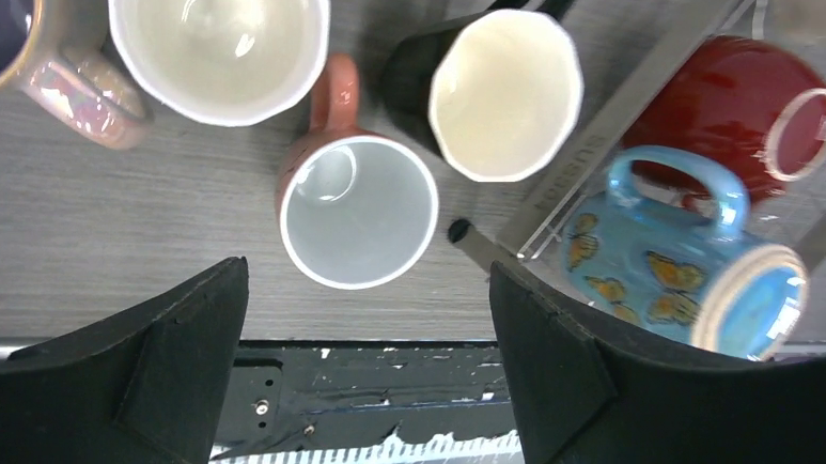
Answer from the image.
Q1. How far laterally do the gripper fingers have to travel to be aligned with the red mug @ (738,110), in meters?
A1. 0.221 meters right.

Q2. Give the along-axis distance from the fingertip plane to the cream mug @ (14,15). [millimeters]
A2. Approx. 151 millimeters.

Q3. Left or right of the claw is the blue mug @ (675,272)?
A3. Right, as far as I can tell.

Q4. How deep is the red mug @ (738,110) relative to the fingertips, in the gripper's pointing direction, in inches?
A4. Approx. 5.5 inches.

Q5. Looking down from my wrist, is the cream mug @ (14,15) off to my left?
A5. Yes

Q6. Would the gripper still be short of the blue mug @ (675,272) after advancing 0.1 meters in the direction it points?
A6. No

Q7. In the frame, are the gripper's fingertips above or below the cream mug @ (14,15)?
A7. In the frame, the gripper's fingertips are below the cream mug @ (14,15).

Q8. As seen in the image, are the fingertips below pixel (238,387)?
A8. No.

